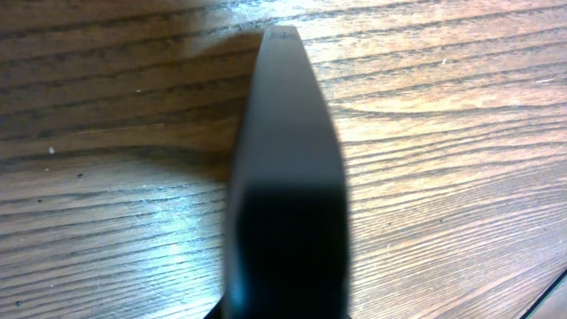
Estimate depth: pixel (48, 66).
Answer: The camera is 0.071 metres from pixel (48, 66).
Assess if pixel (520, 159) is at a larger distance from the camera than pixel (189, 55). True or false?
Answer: true
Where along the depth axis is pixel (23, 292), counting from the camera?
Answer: I'd say 0.096 metres.
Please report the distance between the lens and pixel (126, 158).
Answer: 0.087 metres.
